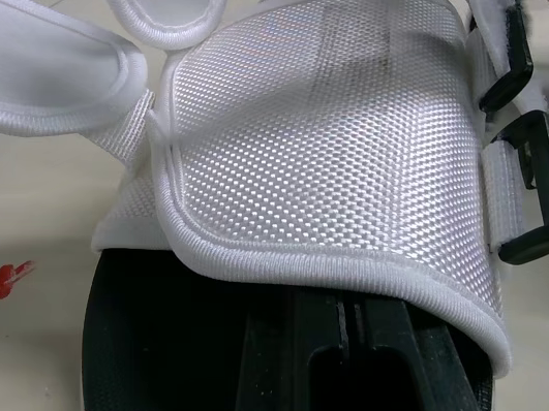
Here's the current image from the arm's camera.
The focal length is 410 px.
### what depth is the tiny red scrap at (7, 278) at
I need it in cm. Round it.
12 centimetres

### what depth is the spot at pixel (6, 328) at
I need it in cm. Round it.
11 centimetres

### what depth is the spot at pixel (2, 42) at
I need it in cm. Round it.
9 centimetres

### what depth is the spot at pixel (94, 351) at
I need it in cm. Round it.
10 centimetres

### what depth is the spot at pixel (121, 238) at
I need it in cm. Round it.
10 centimetres

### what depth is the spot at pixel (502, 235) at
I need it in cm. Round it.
8 centimetres

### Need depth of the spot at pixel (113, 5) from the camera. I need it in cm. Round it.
11 centimetres

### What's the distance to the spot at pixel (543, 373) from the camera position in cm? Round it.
9 centimetres

